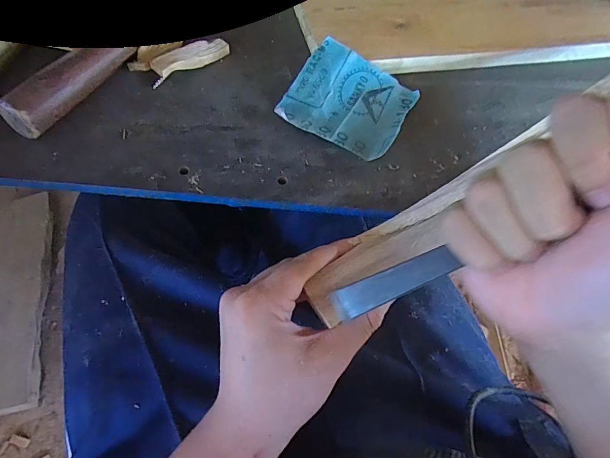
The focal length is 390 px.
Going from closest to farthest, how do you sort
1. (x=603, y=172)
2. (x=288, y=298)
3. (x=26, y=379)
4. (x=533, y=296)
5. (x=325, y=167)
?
1. (x=603, y=172)
2. (x=533, y=296)
3. (x=288, y=298)
4. (x=325, y=167)
5. (x=26, y=379)

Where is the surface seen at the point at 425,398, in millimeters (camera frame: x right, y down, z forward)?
(92, 131, 311)

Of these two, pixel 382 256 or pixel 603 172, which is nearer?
pixel 603 172

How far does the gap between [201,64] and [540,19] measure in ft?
1.041

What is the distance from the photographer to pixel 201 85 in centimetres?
31.0

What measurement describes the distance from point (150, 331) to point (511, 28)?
0.427 metres

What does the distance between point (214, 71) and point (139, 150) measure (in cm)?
10.0

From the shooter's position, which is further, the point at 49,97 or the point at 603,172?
the point at 49,97

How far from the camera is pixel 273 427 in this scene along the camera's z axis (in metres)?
0.224

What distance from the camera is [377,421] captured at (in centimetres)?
29.2

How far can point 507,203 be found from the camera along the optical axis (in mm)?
181

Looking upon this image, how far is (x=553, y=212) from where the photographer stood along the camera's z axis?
0.172 m

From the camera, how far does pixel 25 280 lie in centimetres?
83.3

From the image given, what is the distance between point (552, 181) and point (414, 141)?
5.73 inches

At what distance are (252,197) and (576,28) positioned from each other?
0.344 m

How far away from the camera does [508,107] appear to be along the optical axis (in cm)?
34.2

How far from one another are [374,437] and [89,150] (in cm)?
28.9

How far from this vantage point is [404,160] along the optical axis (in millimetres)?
300

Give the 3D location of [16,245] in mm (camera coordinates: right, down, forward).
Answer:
(-688, 39, 862)

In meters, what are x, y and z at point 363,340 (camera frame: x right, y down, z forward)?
(0.035, 0.068, 0.242)

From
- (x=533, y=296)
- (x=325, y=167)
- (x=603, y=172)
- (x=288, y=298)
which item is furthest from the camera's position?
(x=325, y=167)

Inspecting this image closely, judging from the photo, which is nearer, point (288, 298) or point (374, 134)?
point (288, 298)

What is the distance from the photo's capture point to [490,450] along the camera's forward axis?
302 millimetres
